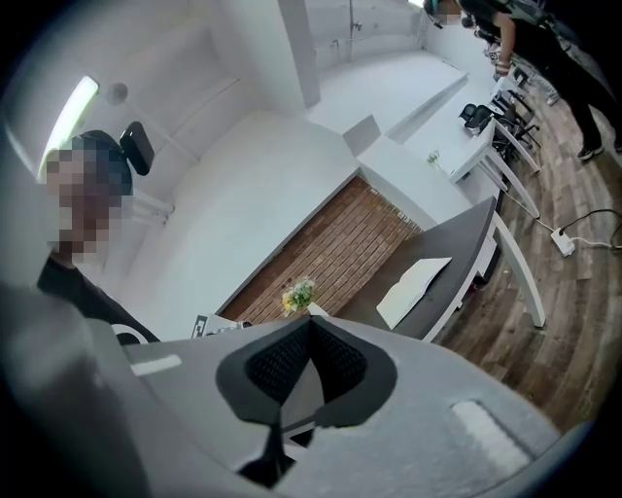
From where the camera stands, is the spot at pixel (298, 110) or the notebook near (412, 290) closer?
the notebook near (412, 290)
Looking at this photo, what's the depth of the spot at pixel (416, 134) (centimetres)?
121.1 centimetres
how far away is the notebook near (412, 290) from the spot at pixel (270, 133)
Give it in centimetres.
175.2 centimetres
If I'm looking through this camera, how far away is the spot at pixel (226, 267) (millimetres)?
1097 millimetres
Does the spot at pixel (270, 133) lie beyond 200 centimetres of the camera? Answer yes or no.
no
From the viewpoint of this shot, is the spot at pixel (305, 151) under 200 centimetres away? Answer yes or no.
yes
